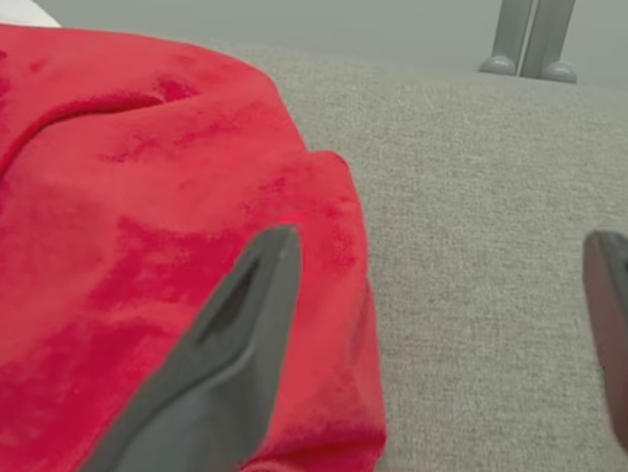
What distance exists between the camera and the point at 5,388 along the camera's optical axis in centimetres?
18.4

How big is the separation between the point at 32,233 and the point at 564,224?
20.0 cm

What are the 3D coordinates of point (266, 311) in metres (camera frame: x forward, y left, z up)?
(0.091, 0.006, -0.010)

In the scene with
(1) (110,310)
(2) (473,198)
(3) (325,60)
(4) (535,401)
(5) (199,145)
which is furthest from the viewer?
(3) (325,60)

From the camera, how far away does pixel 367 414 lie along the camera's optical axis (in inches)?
7.34

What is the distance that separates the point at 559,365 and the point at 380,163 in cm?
12.9

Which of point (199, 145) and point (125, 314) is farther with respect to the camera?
point (199, 145)

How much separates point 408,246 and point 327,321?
0.092 meters

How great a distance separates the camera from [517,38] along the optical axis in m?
0.731

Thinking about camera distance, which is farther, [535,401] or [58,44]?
[58,44]

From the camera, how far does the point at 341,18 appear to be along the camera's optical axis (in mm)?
736

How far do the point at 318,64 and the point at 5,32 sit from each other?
6.99 inches

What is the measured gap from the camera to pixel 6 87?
0.876ft

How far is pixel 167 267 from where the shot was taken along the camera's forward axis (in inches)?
8.15

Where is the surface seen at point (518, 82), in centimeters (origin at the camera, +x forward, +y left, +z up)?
(42.2, -12.6, 9.4)

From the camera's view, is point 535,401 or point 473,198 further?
point 473,198

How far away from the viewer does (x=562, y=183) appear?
0.315 m

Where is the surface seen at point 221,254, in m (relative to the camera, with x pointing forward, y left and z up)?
(0.214, 0.026, -0.006)

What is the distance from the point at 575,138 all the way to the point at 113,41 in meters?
0.224

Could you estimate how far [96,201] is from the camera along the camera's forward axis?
216mm

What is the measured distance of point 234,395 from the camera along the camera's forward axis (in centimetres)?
8.3

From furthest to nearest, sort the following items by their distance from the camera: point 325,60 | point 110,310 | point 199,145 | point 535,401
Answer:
point 325,60 → point 199,145 → point 535,401 → point 110,310

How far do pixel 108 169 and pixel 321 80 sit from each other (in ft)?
0.604
